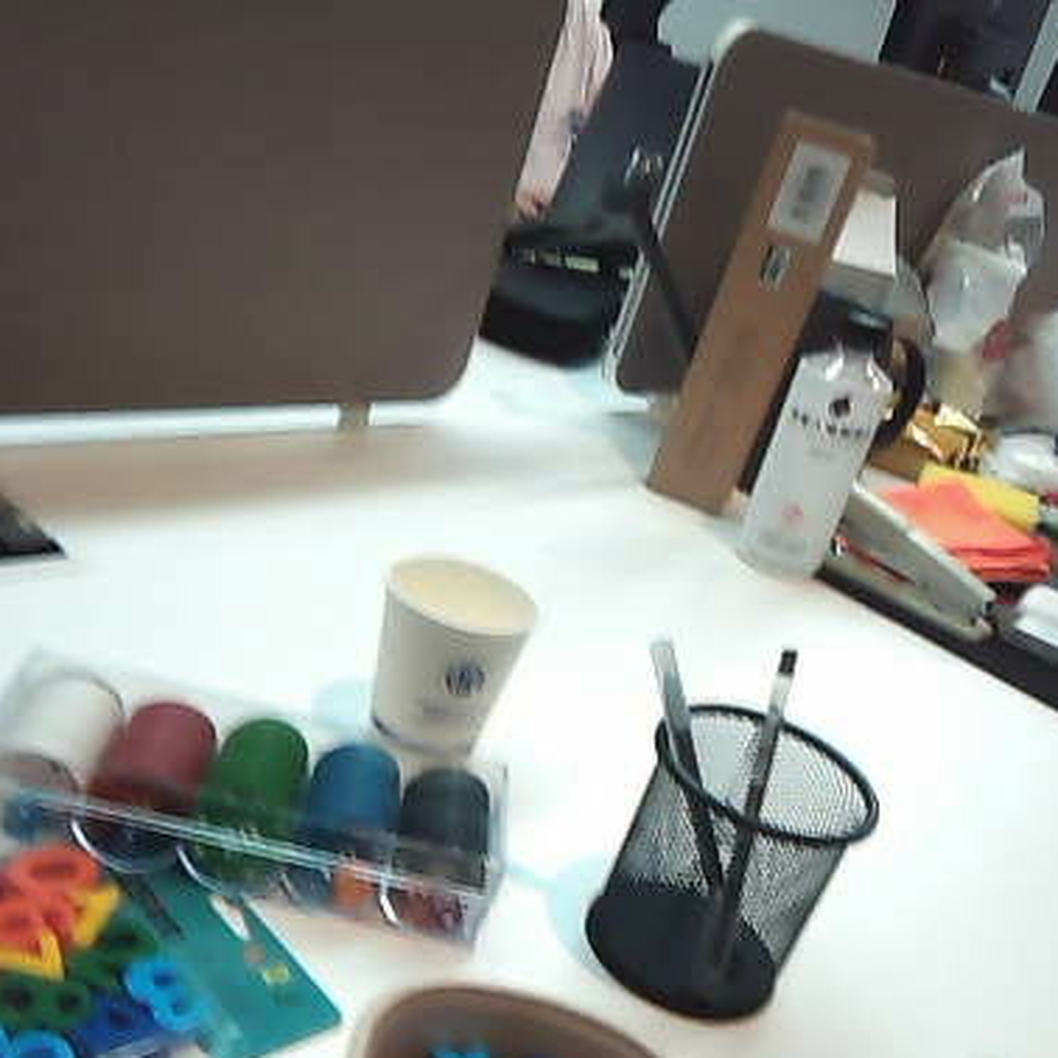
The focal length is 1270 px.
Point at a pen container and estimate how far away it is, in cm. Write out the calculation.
Position in the image: (703, 908)
Endpoints: (677, 1008), (785, 726)
Size in the image = sqrt((785 - 677)^2 + (1008 - 726)^2) = 302 px
Physical size: about 12.4 cm
Depth = focal length * physical size / size in the image = 1270 * 12.4 / 302 = 52.1 cm
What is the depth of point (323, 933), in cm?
49.0
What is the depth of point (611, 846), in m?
0.592
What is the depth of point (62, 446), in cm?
81.0
